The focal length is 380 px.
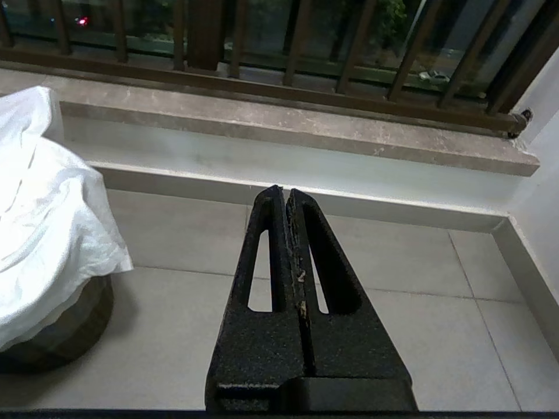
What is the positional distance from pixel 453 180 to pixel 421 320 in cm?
38.2

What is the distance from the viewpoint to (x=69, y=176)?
49.2 cm

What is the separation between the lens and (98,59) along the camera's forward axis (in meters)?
0.831

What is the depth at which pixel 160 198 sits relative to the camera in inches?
40.59

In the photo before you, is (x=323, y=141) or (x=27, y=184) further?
(x=323, y=141)

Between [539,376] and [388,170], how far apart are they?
0.590m

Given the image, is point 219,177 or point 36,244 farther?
point 219,177

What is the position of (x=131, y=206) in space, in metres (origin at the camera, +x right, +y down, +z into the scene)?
(-0.402, -0.009, 0.993)

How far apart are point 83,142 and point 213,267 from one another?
1.502 feet

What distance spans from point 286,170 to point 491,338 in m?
0.649

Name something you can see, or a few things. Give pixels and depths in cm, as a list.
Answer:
- laundry basket [54, 341]: 58.8 cm
- tiled floor [402, 280]: 99.6 cm
- stone sill [286, 125]: 88.2 cm

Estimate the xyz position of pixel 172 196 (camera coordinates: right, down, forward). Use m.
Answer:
(-0.303, -0.038, 1.039)

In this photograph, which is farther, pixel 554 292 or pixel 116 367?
pixel 554 292

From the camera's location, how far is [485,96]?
1.008m

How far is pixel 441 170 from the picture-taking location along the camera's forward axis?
3.326ft

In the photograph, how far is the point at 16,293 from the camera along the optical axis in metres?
0.432

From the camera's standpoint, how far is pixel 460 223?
1138mm

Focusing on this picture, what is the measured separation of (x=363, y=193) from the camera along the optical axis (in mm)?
1061
